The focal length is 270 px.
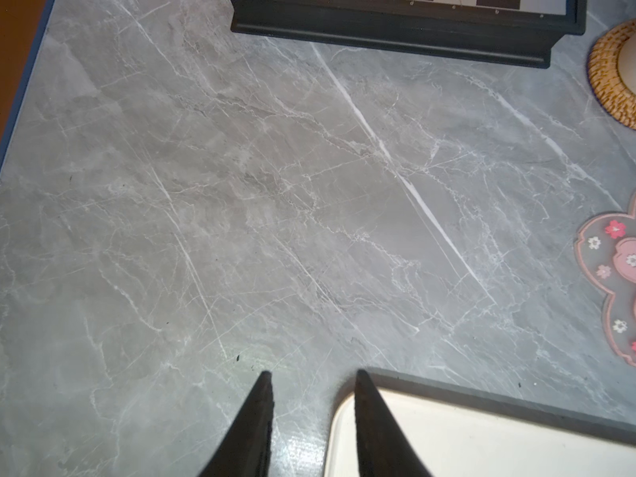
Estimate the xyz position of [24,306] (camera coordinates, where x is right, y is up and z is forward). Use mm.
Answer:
(-285, -62, 255)

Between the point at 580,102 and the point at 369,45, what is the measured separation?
0.203 m

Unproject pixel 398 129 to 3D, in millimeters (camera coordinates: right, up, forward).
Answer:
(77, 98, 257)

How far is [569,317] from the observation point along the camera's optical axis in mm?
229

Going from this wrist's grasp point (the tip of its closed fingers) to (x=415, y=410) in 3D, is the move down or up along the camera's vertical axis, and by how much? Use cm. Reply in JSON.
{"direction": "down", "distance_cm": 8.2}

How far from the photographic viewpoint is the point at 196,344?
9.53 inches

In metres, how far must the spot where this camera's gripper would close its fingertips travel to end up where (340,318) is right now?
0.146

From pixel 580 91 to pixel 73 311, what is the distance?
51.6 centimetres

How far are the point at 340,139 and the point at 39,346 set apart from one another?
34.0cm

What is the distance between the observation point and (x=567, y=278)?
0.233 meters

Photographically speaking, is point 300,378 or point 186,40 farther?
point 186,40

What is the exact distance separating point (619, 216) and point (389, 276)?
20.3cm

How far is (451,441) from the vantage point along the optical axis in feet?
0.719

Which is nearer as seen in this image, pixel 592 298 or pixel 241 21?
pixel 592 298

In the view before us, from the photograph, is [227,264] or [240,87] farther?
[240,87]

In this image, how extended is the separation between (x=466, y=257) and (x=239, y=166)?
22.5cm

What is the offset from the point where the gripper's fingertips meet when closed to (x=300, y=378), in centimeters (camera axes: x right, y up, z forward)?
(-1.3, -6.4, 13.9)

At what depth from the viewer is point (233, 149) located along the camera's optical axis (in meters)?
0.263

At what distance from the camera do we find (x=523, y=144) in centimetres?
24.9

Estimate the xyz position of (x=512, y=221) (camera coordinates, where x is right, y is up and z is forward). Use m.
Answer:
(0.173, 0.014, 0.241)

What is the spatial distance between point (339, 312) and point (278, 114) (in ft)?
0.618

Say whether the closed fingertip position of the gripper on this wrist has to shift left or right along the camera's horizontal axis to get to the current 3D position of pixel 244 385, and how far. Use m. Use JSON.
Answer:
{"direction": "left", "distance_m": 0.062}

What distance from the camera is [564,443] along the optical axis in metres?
0.215

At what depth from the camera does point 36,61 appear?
0.288 metres

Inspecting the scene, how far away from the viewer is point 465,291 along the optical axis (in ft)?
0.773
